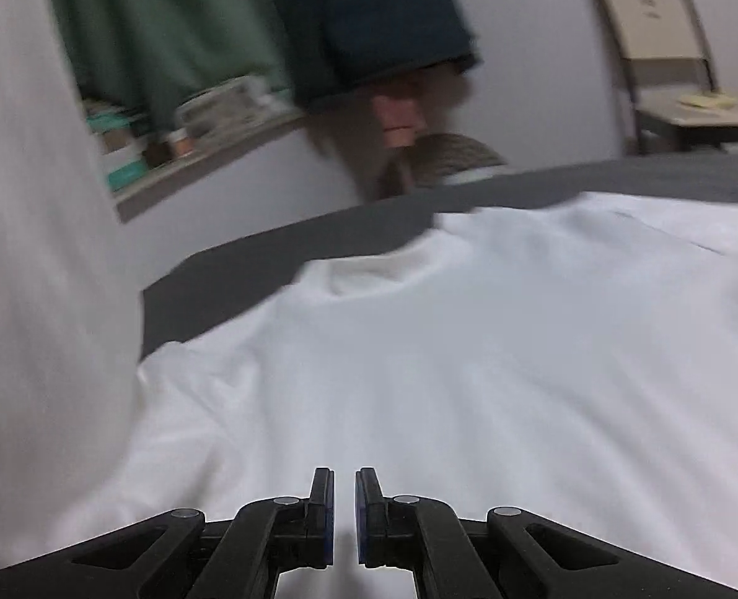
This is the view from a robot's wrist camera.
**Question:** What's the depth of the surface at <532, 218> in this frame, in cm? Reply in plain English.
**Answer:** The surface at <532, 218> lies at roughly 42.4 centimetres from the camera.

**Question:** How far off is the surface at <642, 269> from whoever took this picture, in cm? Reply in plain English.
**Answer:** Measured from the camera, the surface at <642, 269> is 30.3 centimetres away.

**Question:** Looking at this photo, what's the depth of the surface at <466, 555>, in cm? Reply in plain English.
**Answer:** The surface at <466, 555> sits 7.2 centimetres from the camera.

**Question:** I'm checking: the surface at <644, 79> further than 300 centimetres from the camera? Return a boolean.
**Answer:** False

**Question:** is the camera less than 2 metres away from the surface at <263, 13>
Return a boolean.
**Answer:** True

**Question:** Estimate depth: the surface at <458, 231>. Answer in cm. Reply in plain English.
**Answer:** The depth of the surface at <458, 231> is 44.4 centimetres.

